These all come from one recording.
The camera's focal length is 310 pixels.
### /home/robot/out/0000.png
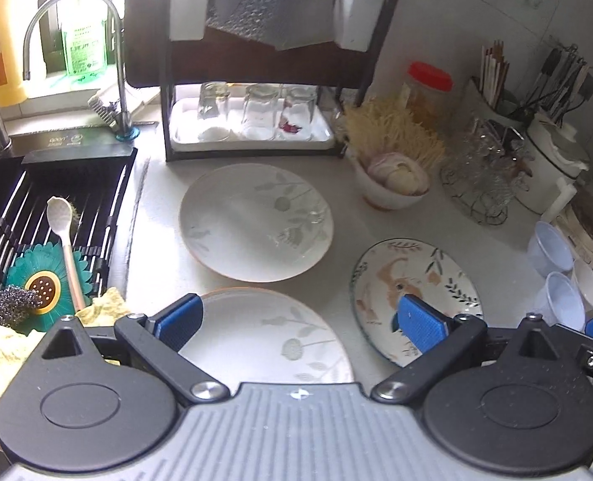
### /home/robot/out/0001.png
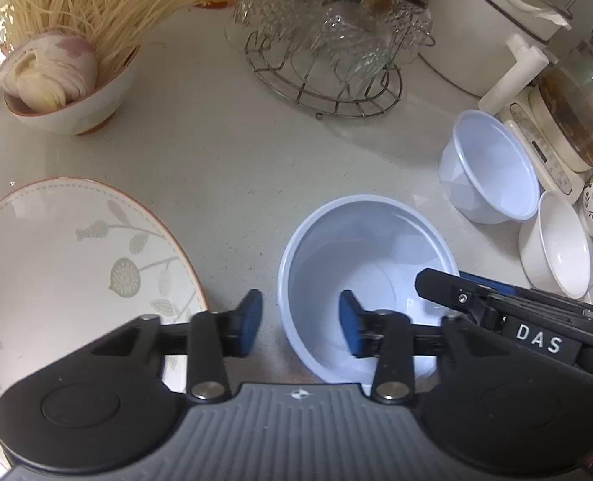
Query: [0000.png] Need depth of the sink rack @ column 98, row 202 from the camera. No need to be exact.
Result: Estimated at 18 in.
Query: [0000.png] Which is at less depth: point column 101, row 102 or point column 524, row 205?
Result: point column 101, row 102
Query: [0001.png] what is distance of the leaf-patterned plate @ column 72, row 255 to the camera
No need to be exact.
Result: Approximately 6 in.
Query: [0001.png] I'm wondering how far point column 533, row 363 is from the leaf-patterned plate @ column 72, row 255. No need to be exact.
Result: The distance is about 9 in.
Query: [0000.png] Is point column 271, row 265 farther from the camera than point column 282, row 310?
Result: yes
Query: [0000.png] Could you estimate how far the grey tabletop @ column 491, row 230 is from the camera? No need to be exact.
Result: I'd say 20 in.
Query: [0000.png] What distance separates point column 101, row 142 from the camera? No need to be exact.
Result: 17 in or so.
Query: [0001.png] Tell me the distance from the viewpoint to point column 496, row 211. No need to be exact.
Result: It's roughly 9 in from the lens.
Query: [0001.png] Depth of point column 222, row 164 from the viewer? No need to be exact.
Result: 9 in.
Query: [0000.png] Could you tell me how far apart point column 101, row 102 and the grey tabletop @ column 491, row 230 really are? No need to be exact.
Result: It's about 29 in.
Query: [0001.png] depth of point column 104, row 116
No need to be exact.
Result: 7 in from the camera.
